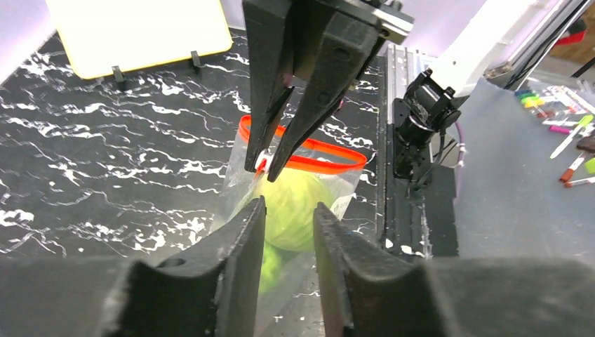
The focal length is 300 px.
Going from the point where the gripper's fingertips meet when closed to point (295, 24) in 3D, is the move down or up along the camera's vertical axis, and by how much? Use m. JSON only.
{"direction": "up", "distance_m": 0.093}

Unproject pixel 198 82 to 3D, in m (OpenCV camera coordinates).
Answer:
(-0.188, -0.178, 0.606)

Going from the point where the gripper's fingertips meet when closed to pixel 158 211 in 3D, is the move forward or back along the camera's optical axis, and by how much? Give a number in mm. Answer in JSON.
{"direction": "forward", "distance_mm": 304}

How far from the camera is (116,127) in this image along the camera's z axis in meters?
0.525

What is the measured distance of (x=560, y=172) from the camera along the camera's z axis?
594 millimetres

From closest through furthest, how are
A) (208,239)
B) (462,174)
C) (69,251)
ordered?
(208,239) → (69,251) → (462,174)

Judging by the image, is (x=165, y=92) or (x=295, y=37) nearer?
(x=295, y=37)

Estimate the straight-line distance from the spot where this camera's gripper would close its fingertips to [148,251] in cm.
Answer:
34.9

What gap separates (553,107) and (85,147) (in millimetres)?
954

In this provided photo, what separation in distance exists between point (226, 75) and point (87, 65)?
0.249 metres

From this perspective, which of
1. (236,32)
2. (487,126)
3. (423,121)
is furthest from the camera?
(236,32)

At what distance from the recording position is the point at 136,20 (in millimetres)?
571

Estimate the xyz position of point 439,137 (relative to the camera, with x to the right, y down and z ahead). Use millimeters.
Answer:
(279, -63, 571)

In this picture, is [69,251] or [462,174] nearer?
[69,251]

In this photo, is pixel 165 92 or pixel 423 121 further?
pixel 165 92

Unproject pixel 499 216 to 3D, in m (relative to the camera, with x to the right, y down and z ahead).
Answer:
(0.360, 0.078, 0.521)

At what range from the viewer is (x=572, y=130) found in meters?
0.645

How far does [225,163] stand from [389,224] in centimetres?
28.6

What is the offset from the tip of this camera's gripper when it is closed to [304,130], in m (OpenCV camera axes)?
(0.010, -0.043, 0.035)

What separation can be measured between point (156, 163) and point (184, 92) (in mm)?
169

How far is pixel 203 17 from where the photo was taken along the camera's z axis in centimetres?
61.4

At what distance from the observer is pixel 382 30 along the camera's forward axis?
144 mm

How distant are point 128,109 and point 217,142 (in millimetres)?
181

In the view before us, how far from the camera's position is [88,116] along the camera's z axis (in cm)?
53.2

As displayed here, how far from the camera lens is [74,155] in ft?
1.595

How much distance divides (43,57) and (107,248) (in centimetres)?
44.5

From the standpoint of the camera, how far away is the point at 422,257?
1.523 feet
